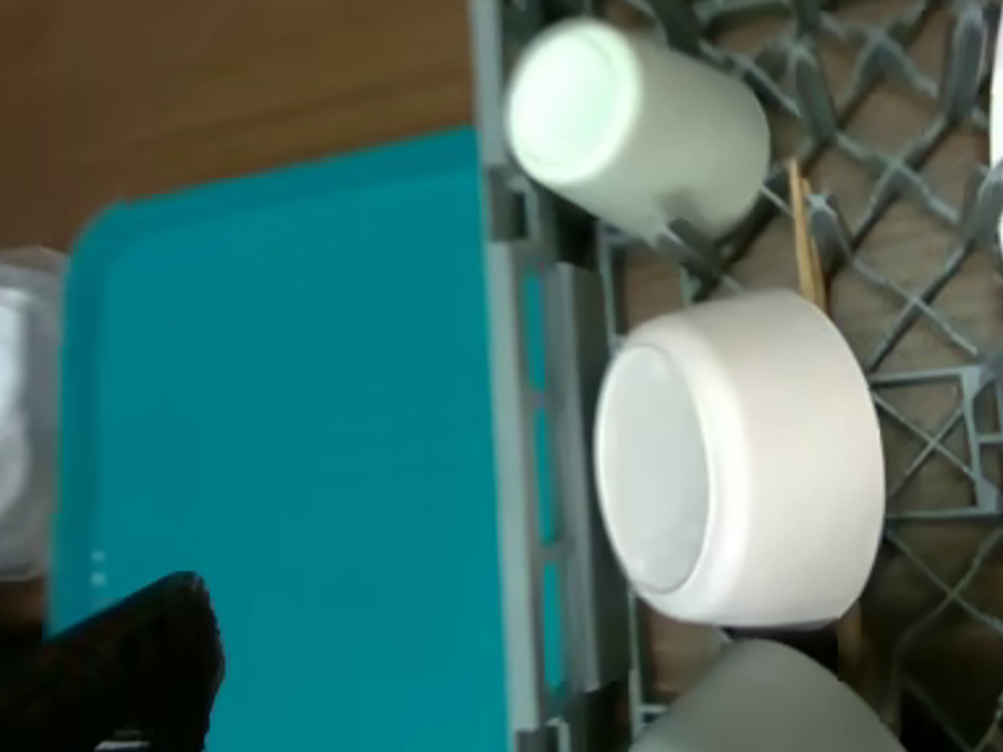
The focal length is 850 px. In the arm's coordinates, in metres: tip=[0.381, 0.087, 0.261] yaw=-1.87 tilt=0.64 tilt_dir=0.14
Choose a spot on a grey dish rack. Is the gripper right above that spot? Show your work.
Grey dish rack: pixel (511, 265)
Where the gripper would land: (794, 506)
Error right in the image ≈ -0.097 m
Error up in the image ≈ 0.079 m
Image right, in the arm's axes = (cos(yaw), sin(yaw)) = (cos(-1.87), sin(-1.87)) = (-0.295, -0.956)
Image up, in the arm's axes = (-sin(yaw), cos(yaw)) = (0.956, -0.295)
Move = error right · image right + error up · image up = -0.097 · (-0.295, -0.956) + 0.079 · (0.956, -0.295) = (0.104, 0.069) m
Goal = tip + move = (0.381, 0.087) + (0.104, 0.069) = (0.485, 0.156) m
Length of the move = √(0.104² + 0.069²) = 0.125 m
Lined up (within 0.02 m)? 0.125 ≥ 0.02, so no
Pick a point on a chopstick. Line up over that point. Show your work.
Chopstick: pixel (805, 237)
Where the gripper would land: (794, 506)
Error right in the image ≈ -0.002 m
Error up in the image ≈ 0.097 m
Image right, in the arm's axes = (cos(yaw), sin(yaw)) = (cos(-1.87), sin(-1.87)) = (-0.295, -0.956)
Image up, in the arm's axes = (-sin(yaw), cos(yaw)) = (0.956, -0.295)
Move = error right · image right + error up · image up = -0.002 · (-0.295, -0.956) + 0.097 · (0.956, -0.295) = (0.093, -0.027) m
Goal = tip + move = (0.381, 0.087) + (0.093, -0.027) = (0.474, 0.060) m
Length of the move = √(0.093² + (-0.027)²) = 0.097 m
Lined up before the move (within 0.02 m)? 0.097 ≥ 0.02, so no
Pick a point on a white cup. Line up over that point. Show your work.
White cup: pixel (629, 116)
Where the gripper would land: (794, 506)
Error right in the image ≈ -0.050 m
Error up in the image ≈ 0.124 m
Image right, in the arm's axes = (cos(yaw), sin(yaw)) = (cos(-1.87), sin(-1.87)) = (-0.295, -0.956)
Image up, in the arm's axes = (-sin(yaw), cos(yaw)) = (0.956, -0.295)
Move = error right · image right + error up · image up = -0.050 · (-0.295, -0.956) + 0.124 · (0.956, -0.295) = (0.133, 0.011) m
Goal = tip + move = (0.381, 0.087) + (0.133, 0.011) = (0.514, 0.098) m
Length of the move = √(0.133² + 0.011²) = 0.133 m
Lined up before the move (within 0.02 m)? 0.133 ≥ 0.02, so no
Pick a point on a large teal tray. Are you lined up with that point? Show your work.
Large teal tray: pixel (291, 420)
Where the gripper would land: (794, 506)
Error right in the image ≈ -0.266 m
Error up in the image ≈ 0.027 m
Image right, in the arm's axes = (cos(yaw), sin(yaw)) = (cos(-1.87), sin(-1.87)) = (-0.295, -0.956)
Image up, in the arm's axes = (-sin(yaw), cos(yaw)) = (0.956, -0.295)
Move = error right · image right + error up · image up = -0.266 · (-0.295, -0.956) + 0.027 · (0.956, -0.295) = (0.104, 0.246) m
Goal = tip + move = (0.381, 0.087) + (0.104, 0.246) = (0.485, 0.333) m
Length of the move = √(0.104² + 0.246²) = 0.267 m
Lined up (within 0.02 m)? 0.267 ≥ 0.02, so no
